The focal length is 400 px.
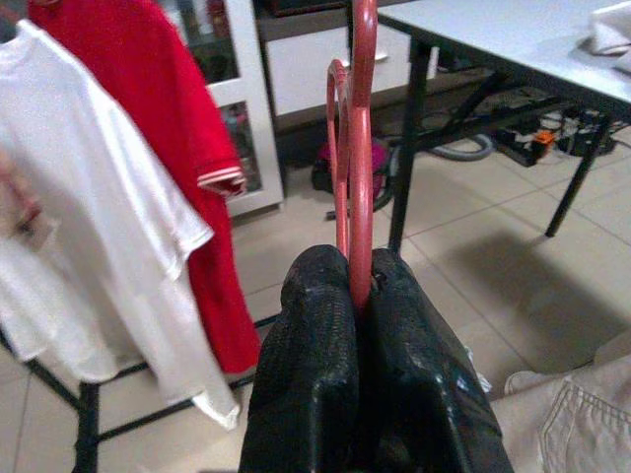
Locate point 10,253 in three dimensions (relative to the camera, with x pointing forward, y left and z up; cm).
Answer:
(50.2, 39.0, -2.2)

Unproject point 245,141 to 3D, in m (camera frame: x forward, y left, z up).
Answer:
(1.159, 0.211, 0.276)

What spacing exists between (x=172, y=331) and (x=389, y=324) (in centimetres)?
66.4

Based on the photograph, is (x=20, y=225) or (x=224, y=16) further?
(x=224, y=16)

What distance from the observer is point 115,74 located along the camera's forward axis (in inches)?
17.93

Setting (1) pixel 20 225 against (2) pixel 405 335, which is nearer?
(2) pixel 405 335

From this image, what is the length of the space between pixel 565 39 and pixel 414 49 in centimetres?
20.3

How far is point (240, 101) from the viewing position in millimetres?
1060

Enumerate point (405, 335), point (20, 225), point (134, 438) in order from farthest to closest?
point (134, 438) → point (20, 225) → point (405, 335)

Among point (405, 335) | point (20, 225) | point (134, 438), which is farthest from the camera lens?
point (134, 438)

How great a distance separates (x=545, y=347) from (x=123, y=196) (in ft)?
3.086

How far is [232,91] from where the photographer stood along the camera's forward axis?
1.038 m

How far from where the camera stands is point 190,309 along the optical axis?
2.016ft

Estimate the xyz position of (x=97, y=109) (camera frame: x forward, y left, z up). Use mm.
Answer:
(400, 223, 128)

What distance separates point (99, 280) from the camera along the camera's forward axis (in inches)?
25.90

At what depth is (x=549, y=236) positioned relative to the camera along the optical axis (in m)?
1.179

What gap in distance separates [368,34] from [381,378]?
5.5 centimetres

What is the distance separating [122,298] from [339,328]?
2.237 feet

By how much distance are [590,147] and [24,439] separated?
1.475 m

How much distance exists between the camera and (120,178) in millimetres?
434

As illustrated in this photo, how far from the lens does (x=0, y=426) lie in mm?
854

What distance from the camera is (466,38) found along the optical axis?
1.689ft

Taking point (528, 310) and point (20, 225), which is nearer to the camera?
point (20, 225)
